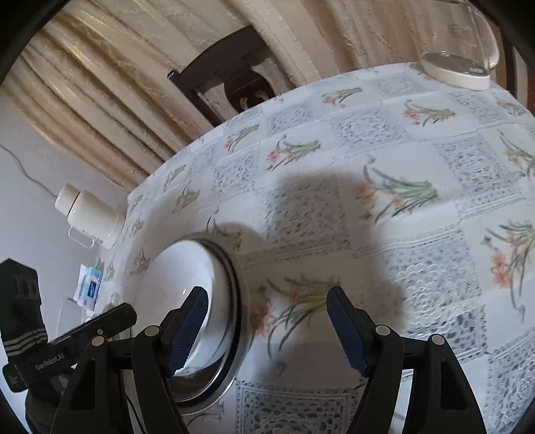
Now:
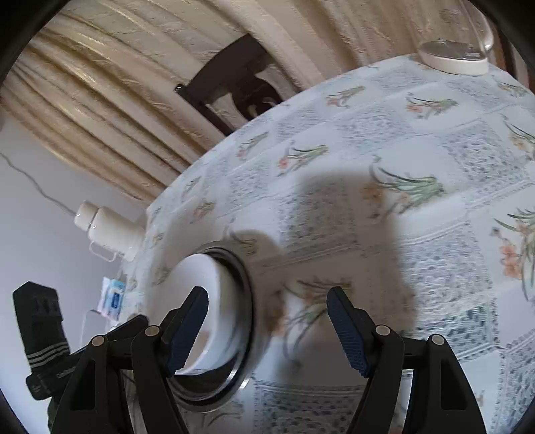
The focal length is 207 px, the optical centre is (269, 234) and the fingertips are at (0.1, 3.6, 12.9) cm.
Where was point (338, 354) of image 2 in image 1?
[325, 355]
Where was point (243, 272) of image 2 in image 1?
[230, 267]
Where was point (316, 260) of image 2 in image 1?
[303, 258]
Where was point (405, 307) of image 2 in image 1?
[396, 310]
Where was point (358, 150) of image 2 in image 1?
[352, 150]
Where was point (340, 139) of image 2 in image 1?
[334, 137]
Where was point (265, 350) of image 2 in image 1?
[249, 349]
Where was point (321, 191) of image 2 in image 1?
[311, 187]
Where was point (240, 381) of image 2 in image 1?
[226, 382]
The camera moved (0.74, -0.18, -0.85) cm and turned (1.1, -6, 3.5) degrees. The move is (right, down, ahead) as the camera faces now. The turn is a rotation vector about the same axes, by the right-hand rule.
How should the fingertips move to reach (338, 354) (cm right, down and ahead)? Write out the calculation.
Match in image 1: (325, 355)
Lens distortion: too large to triangulate
Estimated depth ~ 12.6 cm
Right of the camera ~ 5.1 cm
Down from the camera ~ 8.7 cm
Offset = (right, down, depth) - fingertips = (5.1, 8.7, 12.6) - (0.1, 3.6, 12.9) = (5.0, 5.1, -0.3) cm
Would closing now pinch that exact spot? no
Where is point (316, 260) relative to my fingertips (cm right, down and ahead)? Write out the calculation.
Match in image 1: (303, 258)
Lens distortion: small
With the camera's turn undone = (303, 258) rotated by (-1.1, 6, -3.5) degrees = (327, 260)
Parallax in x = 327 - 316 = 11 px
Pixels from centre = 327 - 269 = 58 px
Depth = (focal length * move right - pixels from centre * move ahead) / parallax = (207 * 0.74 - 58 * (-0.85)) / 11 = (153.18 - (-49.3)) / 11 = 202.48 / 11 = 18.4 cm
Right of the camera = (x - centre x) * depth / focal length = (316 - 269) * 18.4 / 207 = 4.2 cm
Down from the camera = (y - centre y) * depth / focal length = (260 - 234) * 18.4 / 207 = 2.3 cm
Offset = (right, down, depth) - fingertips = (4.2, 2.3, 18.4) - (0.1, 3.6, 12.9) = (4.1, -1.3, 5.5) cm
Would closing now pinch that exact spot? no
